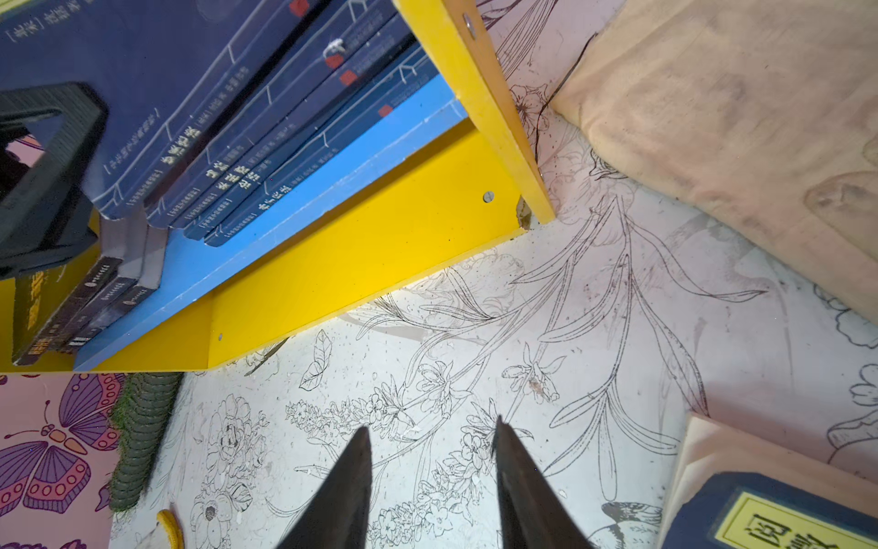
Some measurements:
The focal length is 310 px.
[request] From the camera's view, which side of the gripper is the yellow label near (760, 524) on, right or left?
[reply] right
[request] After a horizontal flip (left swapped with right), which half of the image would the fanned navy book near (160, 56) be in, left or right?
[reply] right
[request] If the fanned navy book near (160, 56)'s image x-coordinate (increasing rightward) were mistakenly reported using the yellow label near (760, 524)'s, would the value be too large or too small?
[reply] too large
